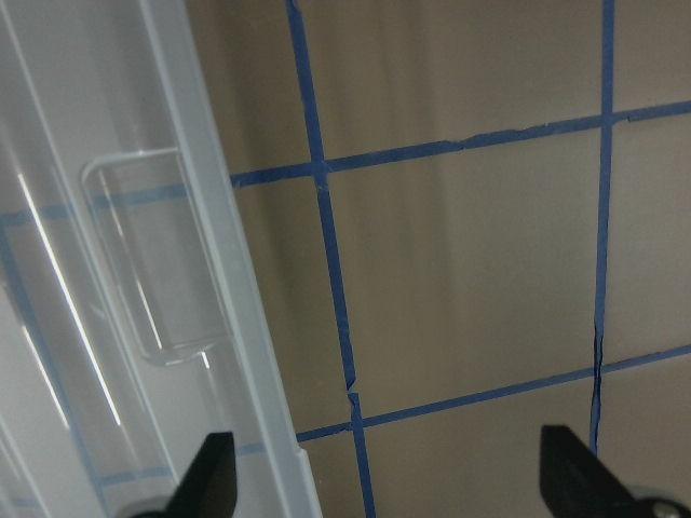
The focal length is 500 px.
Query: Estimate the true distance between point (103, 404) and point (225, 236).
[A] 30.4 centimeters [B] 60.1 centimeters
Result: [A]
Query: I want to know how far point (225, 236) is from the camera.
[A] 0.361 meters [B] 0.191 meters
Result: [B]
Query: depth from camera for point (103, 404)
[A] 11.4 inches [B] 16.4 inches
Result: [B]
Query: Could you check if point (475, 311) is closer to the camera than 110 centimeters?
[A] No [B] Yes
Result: [B]
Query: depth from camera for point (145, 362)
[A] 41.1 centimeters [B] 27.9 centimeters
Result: [A]
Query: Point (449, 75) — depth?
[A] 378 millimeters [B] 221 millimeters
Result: [A]
